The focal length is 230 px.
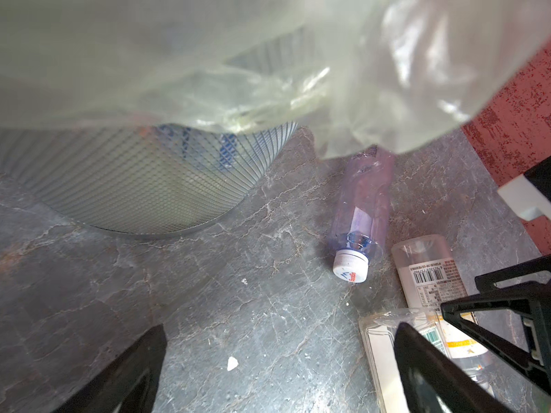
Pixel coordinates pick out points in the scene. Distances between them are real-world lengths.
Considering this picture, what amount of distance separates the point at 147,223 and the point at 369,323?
22.7 cm

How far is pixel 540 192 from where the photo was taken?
0.17 meters

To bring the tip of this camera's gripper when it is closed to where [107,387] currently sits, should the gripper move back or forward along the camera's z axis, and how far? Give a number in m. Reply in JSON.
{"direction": "back", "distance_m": 0.029}

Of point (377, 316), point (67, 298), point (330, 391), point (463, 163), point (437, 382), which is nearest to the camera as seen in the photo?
point (437, 382)

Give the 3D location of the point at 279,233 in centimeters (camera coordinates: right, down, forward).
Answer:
(0.4, 2.6, 24.5)

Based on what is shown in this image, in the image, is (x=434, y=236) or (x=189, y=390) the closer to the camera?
(x=189, y=390)

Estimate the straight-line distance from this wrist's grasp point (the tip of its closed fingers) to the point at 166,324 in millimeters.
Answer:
125

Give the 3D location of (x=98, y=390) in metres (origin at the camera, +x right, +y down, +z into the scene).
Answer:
(-0.048, 0.047, 0.064)

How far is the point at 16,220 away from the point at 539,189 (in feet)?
1.26

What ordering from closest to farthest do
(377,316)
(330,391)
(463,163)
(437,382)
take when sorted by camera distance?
(437,382), (330,391), (377,316), (463,163)

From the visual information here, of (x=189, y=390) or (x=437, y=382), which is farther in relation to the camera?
(x=189, y=390)

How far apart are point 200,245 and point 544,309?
25.0 centimetres

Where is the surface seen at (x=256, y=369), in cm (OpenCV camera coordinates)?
(-1.5, 12.5, 19.2)

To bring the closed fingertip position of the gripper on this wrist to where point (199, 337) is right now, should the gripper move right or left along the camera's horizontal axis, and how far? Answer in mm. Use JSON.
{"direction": "left", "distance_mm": 61}

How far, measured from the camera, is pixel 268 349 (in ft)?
0.66

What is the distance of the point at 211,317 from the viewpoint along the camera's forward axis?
0.634ft

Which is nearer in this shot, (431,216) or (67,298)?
(67,298)

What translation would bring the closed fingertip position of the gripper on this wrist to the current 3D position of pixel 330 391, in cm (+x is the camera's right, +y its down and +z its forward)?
(4.8, 10.4, 11.2)

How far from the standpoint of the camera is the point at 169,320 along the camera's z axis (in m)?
0.18

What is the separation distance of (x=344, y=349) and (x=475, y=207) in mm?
372

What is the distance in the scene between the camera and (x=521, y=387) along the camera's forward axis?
0.29 metres

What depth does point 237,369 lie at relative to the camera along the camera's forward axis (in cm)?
18.7

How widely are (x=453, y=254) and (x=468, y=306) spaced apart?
0.572 ft

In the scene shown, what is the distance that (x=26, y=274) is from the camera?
0.16 m

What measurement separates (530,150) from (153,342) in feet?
2.32

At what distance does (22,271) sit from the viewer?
0.529 ft

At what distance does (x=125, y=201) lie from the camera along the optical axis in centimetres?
12.5
